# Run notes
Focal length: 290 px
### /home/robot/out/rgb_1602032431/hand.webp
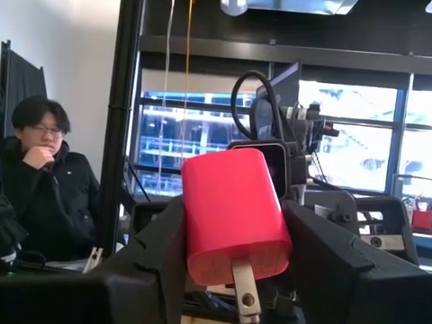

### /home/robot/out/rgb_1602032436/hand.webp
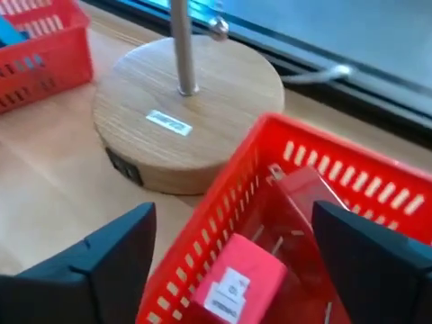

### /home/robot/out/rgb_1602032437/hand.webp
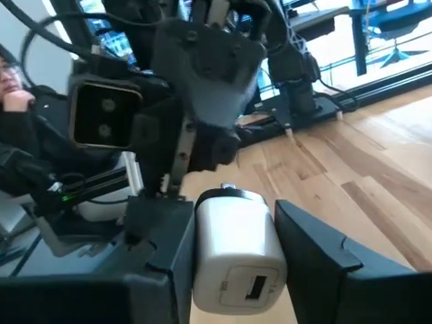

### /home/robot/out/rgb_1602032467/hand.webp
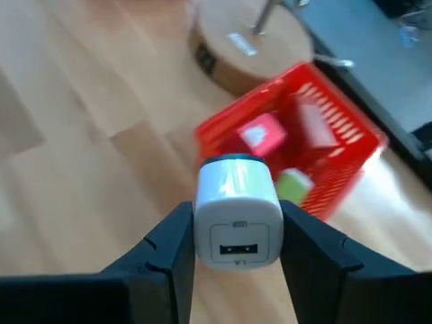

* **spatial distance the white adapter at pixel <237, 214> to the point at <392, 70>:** 2.33 m
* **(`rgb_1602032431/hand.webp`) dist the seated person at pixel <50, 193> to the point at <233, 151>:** 1.35 m
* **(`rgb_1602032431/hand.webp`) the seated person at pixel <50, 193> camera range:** 1.24 m
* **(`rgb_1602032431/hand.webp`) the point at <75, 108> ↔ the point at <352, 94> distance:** 3.17 m
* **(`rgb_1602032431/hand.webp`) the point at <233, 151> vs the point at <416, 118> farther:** The point at <416, 118>
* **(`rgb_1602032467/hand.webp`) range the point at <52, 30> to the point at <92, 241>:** 0.21 m
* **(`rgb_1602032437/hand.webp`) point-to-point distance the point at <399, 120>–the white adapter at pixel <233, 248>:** 0.54 m
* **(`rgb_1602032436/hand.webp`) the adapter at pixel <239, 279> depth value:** 0.13 m
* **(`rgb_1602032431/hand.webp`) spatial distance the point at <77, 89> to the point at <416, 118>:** 3.85 m
